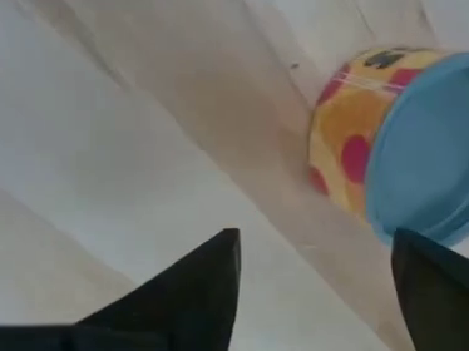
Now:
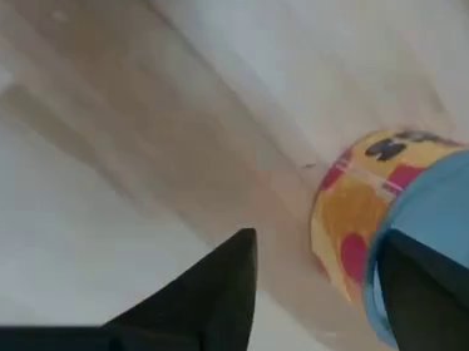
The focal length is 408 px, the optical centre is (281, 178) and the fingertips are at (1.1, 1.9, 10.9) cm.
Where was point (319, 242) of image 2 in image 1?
[318, 153]
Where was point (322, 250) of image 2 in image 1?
[321, 160]
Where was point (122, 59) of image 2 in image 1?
out of view
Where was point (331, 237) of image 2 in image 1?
[330, 146]
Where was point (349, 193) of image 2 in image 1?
[349, 100]
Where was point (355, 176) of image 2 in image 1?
[355, 84]
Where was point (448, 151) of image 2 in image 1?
[443, 55]
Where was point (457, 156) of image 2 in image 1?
[451, 58]
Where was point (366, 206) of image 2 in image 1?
[368, 108]
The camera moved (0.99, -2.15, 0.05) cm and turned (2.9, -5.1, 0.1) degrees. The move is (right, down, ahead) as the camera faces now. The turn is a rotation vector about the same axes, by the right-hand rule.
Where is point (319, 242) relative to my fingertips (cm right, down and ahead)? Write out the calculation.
Match in image 1: (318, 153)
Lens distortion: small
Without the rotation = (318, 153) rotated by (-2.9, 5.1, -0.1) degrees = (355, 173)
Shift in y = 173 - 242 = -69 px
Pixels from centre = 173 - 178 = -5 px
Depth = (focal length × move down - pixels from centre × move ahead) / shift = (408 × (-2.15) - (-5) × 0.05) / (-69) = (-877.2 - (-0.25)) / (-69) = -876.95 / (-69) = 12.7 cm
Right of the camera = (x - centre x) × depth / focal length = (319 - 281) × 12.7 / 408 = 1.2 cm
Down from the camera = (y - centre y) × depth / focal length = (242 - 178) × 12.7 / 408 = 2.0 cm
From the fingertips = (right, down, depth) - fingertips = (1.2, 2.0, 12.7) - (1.1, 1.9, 10.9) = (0.1, 0.1, 1.8) cm
If I closed now, would that point be between the fingertips? no
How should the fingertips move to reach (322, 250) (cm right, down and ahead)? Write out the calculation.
Match in image 1: (321, 160)
Lens distortion: small
Without the rotation = (321, 160) rotated by (-2.9, 5.1, -0.1) degrees = (358, 180)
Shift in y = 180 - 250 = -70 px
Pixels from centre = 180 - 178 = 2 px
Depth = (focal length × move down - pixels from centre × move ahead) / shift = (408 × (-2.15) - 2 × 0.05) / (-70) = (-877.2 - 0.1) / (-70) = -877.3 / (-70) = 12.5 cm
Right of the camera = (x - centre x) × depth / focal length = (322 - 281) × 12.5 / 408 = 1.3 cm
Down from the camera = (y - centre y) × depth / focal length = (250 - 178) × 12.5 / 408 = 2.2 cm
From the fingertips = (right, down, depth) - fingertips = (1.3, 2.2, 12.5) - (1.1, 1.9, 10.9) = (0.2, 0.3, 1.6) cm
If I closed now, would that point be between the fingertips? maybe
